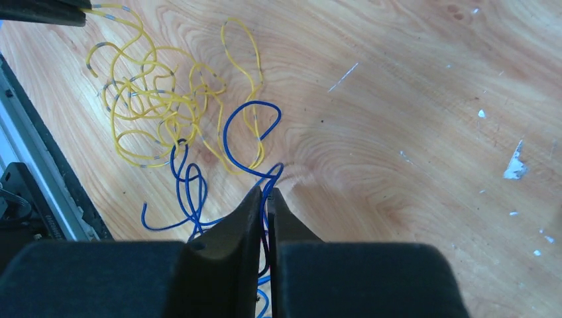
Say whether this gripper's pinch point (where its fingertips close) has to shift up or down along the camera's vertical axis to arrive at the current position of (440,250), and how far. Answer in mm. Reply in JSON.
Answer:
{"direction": "down", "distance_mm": 26}

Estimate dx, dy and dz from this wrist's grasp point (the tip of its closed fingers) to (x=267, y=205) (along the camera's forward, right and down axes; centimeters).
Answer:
(-3.1, 0.1, 0.0)

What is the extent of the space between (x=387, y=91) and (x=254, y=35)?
96mm

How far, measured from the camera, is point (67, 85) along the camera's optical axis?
0.279m

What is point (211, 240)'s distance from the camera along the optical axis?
0.079 m

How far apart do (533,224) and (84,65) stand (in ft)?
1.150

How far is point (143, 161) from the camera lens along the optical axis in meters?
0.228

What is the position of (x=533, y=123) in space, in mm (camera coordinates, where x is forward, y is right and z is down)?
(127, 115, -15)

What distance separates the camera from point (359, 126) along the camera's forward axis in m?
0.159

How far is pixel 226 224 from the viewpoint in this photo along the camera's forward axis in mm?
93

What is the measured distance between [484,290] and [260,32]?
0.190 m

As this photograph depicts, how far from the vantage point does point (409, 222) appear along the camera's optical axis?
0.145m

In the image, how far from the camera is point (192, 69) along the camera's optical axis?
0.697 feet

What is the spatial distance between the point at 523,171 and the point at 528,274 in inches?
1.77

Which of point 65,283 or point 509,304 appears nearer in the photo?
point 65,283

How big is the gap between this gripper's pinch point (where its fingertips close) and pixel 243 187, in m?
0.042

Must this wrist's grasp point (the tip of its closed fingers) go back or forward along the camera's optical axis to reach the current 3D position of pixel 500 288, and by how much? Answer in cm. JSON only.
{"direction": "back", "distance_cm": 2.1}

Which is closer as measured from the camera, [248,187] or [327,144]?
[327,144]

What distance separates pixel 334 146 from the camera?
0.164m

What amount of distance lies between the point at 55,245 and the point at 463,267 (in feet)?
0.518

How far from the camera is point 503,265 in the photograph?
0.128 meters

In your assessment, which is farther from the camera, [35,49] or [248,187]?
[35,49]

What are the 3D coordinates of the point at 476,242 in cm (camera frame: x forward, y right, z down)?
(13.2, 9.3, 4.0)

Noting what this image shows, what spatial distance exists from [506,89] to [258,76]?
0.134 m

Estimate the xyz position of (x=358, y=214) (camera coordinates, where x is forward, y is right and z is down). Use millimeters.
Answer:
(156, 44, 32)

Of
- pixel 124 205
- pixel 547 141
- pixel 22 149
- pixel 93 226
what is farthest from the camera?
pixel 22 149

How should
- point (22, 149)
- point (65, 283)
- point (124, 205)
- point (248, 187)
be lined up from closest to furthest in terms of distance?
1. point (65, 283)
2. point (248, 187)
3. point (124, 205)
4. point (22, 149)
